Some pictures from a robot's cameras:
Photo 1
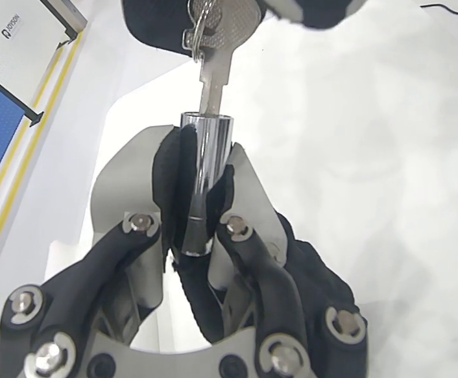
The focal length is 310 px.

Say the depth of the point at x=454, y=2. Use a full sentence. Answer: In this image, the depth of the point at x=454, y=2 is roughly 1.25 m.
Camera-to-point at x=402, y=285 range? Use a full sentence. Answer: The distance from the camera to the point at x=402, y=285 is 0.31 m.
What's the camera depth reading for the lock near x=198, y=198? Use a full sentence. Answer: The distance between the lens and the lock near x=198, y=198 is 0.11 m.
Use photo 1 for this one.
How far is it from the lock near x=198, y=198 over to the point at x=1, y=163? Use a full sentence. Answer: distance from the lock near x=198, y=198 to the point at x=1, y=163 is roughly 2.81 m
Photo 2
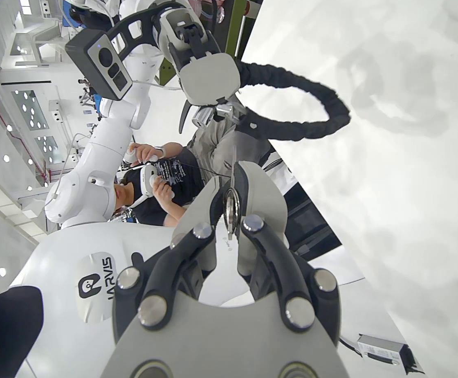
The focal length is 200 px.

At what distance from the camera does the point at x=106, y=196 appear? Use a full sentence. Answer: Along the camera's viewing axis, the point at x=106, y=196 is 0.46 m out.
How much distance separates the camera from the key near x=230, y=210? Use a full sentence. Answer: Seen from the camera, the key near x=230, y=210 lies at a depth of 0.11 m.
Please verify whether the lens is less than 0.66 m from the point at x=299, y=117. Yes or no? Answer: yes
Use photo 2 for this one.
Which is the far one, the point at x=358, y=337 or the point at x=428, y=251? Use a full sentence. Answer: From the camera's viewpoint, the farther of the point at x=358, y=337 and the point at x=428, y=251 is the point at x=358, y=337.
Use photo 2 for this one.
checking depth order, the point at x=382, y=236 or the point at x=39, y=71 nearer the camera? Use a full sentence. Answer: Of the point at x=382, y=236 and the point at x=39, y=71, the lower depth value goes to the point at x=382, y=236.
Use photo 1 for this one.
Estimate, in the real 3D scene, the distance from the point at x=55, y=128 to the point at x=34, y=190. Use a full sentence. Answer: The distance separating the point at x=55, y=128 and the point at x=34, y=190 is roughly 0.61 m.
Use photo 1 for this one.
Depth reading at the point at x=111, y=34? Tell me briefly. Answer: The point at x=111, y=34 sits 2.80 m from the camera.
